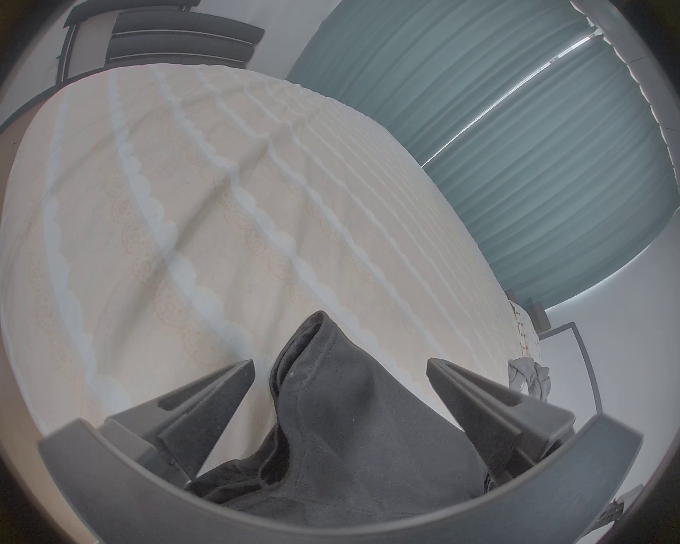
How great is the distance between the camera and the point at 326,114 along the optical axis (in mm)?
402

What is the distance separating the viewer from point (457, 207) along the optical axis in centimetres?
129.7

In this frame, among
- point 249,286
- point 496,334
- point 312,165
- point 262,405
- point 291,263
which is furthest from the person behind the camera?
point 496,334

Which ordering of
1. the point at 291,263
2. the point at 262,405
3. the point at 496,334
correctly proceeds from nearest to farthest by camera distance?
1. the point at 262,405
2. the point at 291,263
3. the point at 496,334

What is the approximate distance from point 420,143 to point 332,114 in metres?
1.149

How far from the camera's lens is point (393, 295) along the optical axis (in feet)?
0.715

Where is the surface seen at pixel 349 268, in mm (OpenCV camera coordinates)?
(10, -3, 193)

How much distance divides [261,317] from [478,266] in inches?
33.48

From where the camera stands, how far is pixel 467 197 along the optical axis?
47.80 inches

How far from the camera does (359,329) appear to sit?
165 mm

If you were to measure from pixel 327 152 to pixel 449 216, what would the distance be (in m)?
0.661

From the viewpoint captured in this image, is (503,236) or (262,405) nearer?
(262,405)

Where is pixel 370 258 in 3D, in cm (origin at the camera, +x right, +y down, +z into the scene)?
(3.6, -1.5, 22.2)

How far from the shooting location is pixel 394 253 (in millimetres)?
262

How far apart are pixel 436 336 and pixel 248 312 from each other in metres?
0.242

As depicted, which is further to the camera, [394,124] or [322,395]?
[394,124]

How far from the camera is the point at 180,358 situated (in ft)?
0.255

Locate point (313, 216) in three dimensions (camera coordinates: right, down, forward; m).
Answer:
(-0.028, -0.058, 0.193)

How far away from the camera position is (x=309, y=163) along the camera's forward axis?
0.779ft

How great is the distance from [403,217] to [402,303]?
0.199 meters

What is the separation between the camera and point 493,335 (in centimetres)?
44.3

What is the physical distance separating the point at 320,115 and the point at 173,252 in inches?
18.29

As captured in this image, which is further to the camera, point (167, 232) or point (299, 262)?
point (299, 262)
